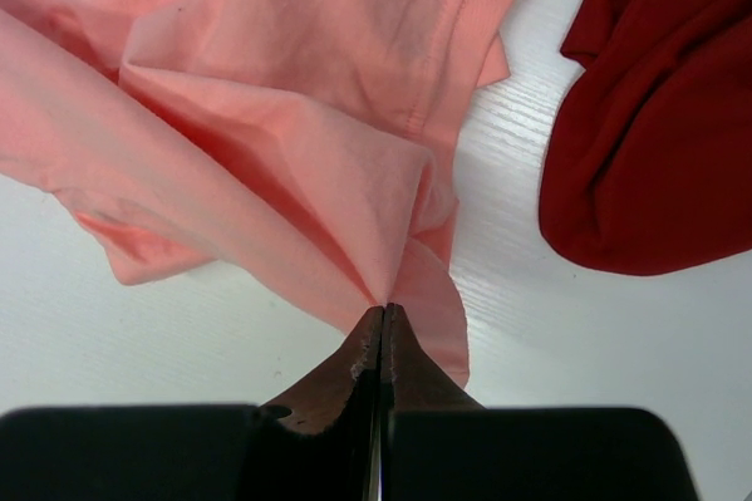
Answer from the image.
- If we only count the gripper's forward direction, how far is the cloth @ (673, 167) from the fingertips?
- 9.0cm ahead.
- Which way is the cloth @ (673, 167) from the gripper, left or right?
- My answer: right.
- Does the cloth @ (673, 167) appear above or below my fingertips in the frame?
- The cloth @ (673, 167) appears above the fingertips in the frame.
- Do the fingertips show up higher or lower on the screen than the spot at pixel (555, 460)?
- The fingertips are higher in the picture.
